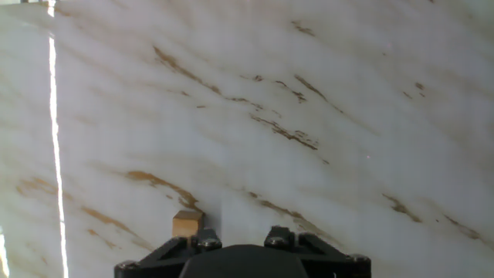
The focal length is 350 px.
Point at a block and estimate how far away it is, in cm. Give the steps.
Pixel: (187, 219)
Opposite edges: (173, 223), (202, 223)
Apparent span = 202 - 173 = 29 px
Actual span ≈ 3.3 cm
Depth = focal length · actual span / apparent span = 350 · 3.3 / 29 = 39.8 cm
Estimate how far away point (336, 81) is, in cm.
40.7
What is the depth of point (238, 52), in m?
0.411
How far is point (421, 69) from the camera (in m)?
0.400
